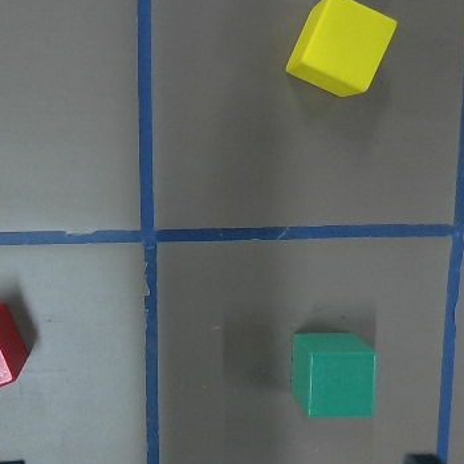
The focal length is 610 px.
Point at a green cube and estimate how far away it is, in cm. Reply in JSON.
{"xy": [334, 366], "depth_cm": 44.2}
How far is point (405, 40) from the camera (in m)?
0.458
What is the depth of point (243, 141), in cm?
46.4
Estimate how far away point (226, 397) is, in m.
0.495
